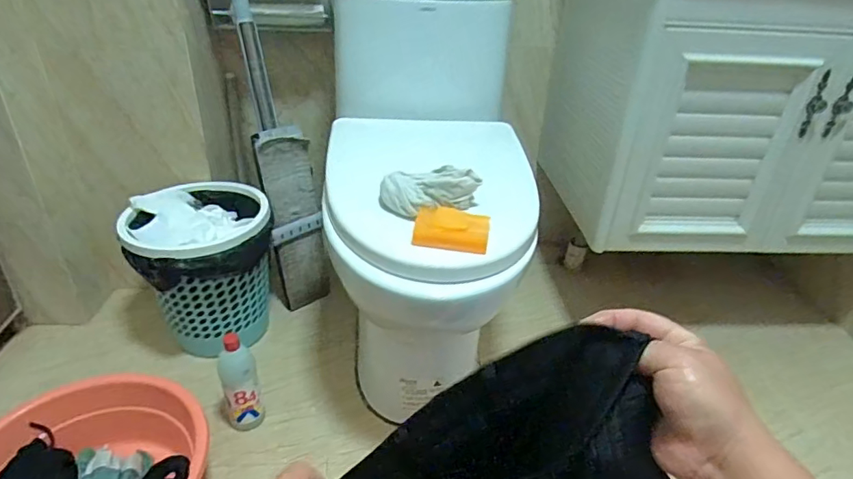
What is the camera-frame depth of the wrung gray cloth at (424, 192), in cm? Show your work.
Edges: (379, 197), (481, 185)
True span parallel to the image plane ~ 14.9 cm
Apparent span = sqrt((481 - 379)**2 + (197 - 185)**2) = 103 px
Focal length ~ 520 px
Depth = focal length * true span / apparent span = 520 * 14.9 / 103 = 75.2 cm
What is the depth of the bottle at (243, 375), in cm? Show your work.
Edges: (230, 332), (246, 430)
True span parallel to the image plane ~ 17.2 cm
Apparent span = sqrt((246 - 230)**2 + (430 - 332)**2) = 99 px
Depth = focal length * true span / apparent span = 520 * 17.2 / 99 = 90.3 cm
